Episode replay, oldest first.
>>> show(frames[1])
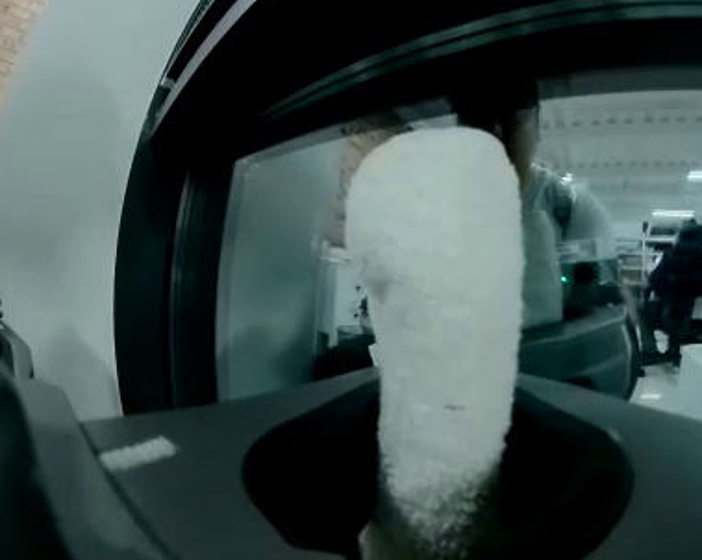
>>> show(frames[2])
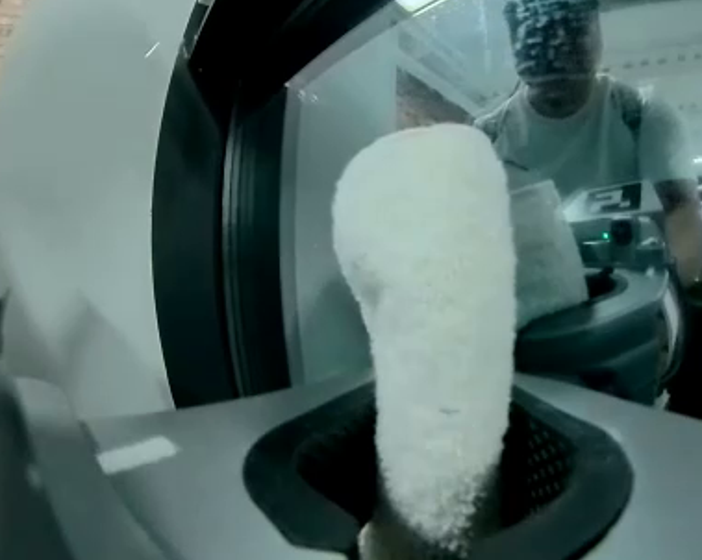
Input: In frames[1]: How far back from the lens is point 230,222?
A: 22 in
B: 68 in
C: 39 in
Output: A
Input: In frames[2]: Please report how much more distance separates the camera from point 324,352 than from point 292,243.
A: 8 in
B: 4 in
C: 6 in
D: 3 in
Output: B
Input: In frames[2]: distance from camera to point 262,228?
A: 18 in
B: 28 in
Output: A
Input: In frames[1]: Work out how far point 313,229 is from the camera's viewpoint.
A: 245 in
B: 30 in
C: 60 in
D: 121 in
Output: B
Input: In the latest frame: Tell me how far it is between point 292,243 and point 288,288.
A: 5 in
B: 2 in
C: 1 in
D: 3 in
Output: D
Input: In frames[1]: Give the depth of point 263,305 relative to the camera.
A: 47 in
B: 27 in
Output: B
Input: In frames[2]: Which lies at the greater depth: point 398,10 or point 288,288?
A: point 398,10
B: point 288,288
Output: B
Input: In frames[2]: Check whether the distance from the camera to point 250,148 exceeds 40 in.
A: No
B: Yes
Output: A
